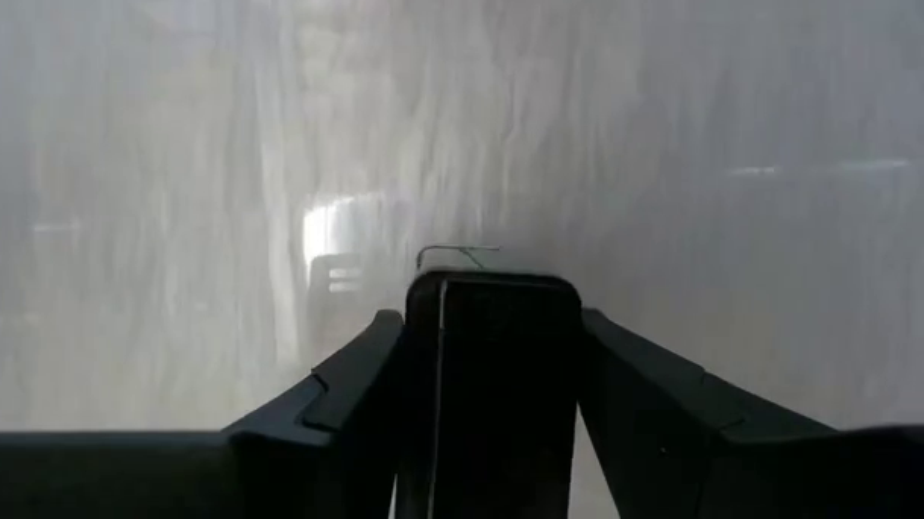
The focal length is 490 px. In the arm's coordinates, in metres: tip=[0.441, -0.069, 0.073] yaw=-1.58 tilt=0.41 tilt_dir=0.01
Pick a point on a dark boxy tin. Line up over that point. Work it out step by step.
Dark boxy tin: pixel (492, 383)
Going straight down, the gripper lands at: (488, 336)
Offset right in the image ≈ -0.001 m
Offset up in the image ≈ -0.007 m
Image right, in the arm's axes = (cos(yaw), sin(yaw)) = (cos(-1.58), sin(-1.58)) = (-0.009, -1.000)
Image up, in the arm's axes = (-sin(yaw), cos(yaw)) = (1.000, -0.009)
Move = offset right · image right + offset up · image up = -0.001 · (-0.009, -1.000) + (-0.007) · (1.000, -0.009) = (-0.007, 0.001) m
Goal = tip + move = (0.441, -0.069) + (-0.007, 0.001) = (0.434, -0.068) m
Length of the move = √((-0.007)² + 0.001²) = 0.007 m
Lined up before moving (within 0.02 m)? 0.007 < 0.02, so yes
